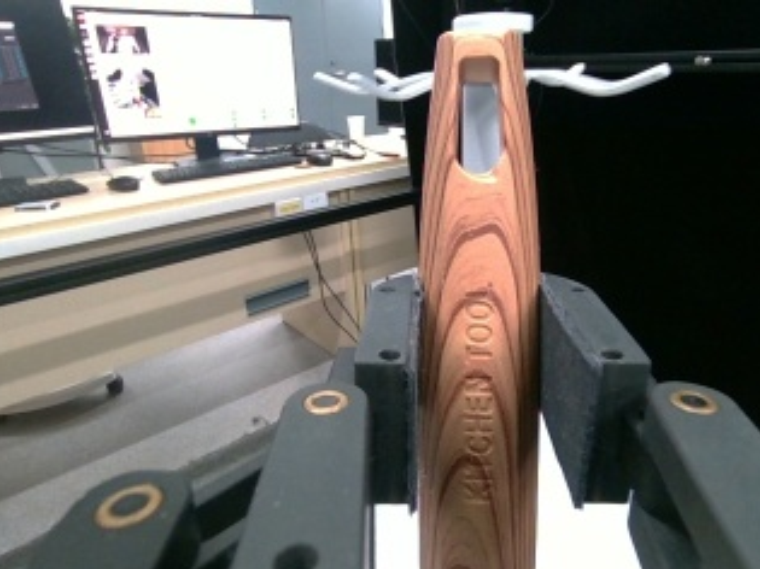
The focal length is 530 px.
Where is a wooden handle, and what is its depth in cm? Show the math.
Position in the image: (481, 235)
Opposite edges: (425, 304), (536, 304)
Apparent size = 536 - 425 = 111 px
Real size ≈ 2.0 cm
Depth = focal length * real size / apparent size = 530 * 2.0 / 111 = 9.5 cm
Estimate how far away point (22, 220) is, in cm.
116.5
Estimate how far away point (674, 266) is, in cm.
95.6
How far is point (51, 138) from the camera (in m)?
1.428
